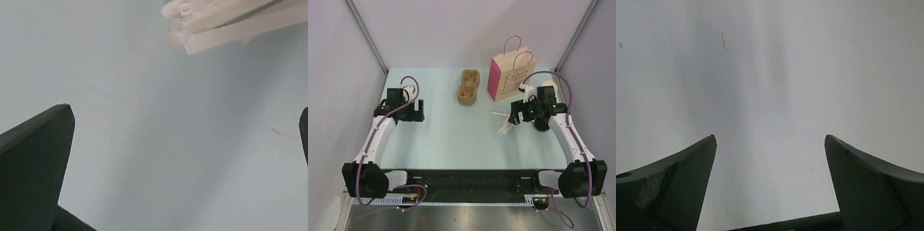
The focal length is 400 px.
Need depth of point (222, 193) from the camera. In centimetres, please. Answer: I'd estimate 32.2 cm.
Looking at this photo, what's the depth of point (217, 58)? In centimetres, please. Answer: Roughly 29.3 cm from the viewpoint.
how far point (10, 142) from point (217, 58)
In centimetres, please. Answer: Looks like 20.9 cm.
